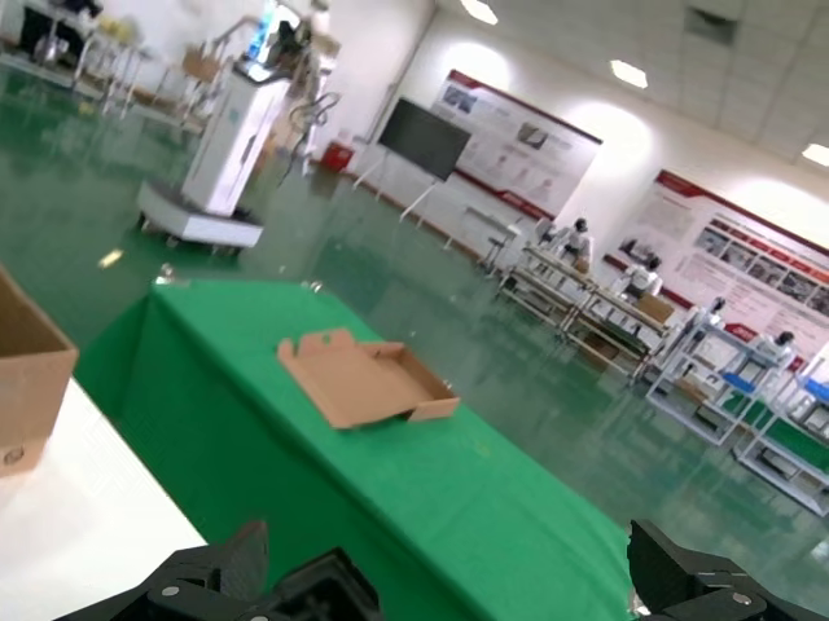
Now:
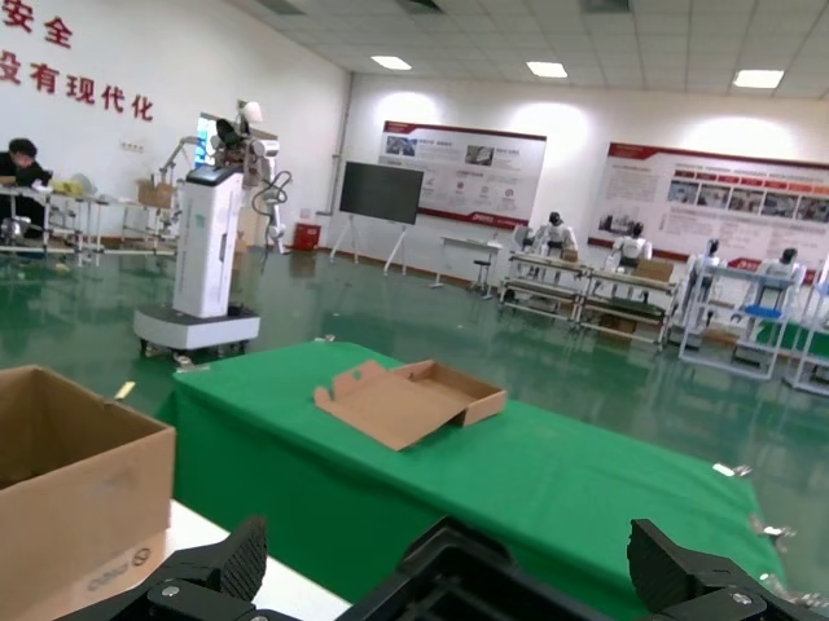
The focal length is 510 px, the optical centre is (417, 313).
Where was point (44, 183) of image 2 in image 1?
[92, 14]
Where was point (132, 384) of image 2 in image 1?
[120, 254]
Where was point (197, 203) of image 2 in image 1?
[236, 97]
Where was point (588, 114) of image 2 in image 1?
[651, 133]
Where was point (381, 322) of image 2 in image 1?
[379, 268]
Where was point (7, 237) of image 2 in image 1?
[39, 56]
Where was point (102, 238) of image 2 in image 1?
[135, 91]
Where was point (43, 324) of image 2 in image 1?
[51, 158]
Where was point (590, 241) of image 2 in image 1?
[605, 258]
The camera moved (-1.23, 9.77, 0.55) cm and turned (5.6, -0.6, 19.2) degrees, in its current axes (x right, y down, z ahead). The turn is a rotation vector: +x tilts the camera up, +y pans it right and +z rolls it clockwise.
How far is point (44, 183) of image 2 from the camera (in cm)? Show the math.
Match in image 1: (92, 14)
Lens distortion: small
Corrected for the turn = (92, 14) rotated by (-5.6, 0.6, -19.2) degrees = (44, 193)
Shift in y = 193 - 183 = 10 px
Pixels from centre = 193 - 313 = -120 px
Depth = (focal length × move down - pixels from centre × move ahead) / shift = (510 × 9.77 - (-120) × 0.55) / 10 = (4982.7 - (-66)) / 10 = 5048.7 / 10 = 504.9 cm
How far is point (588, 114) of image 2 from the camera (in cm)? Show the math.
Match in image 1: (651, 133)
Lens distortion: small
Corrected for the turn = (651, 133) rotated by (-5.6, 0.6, -19.2) degrees = (587, 121)
Shift in y = 121 - 114 = 7 px, too small to triangulate
Estimated depth ≈ 807.9 cm
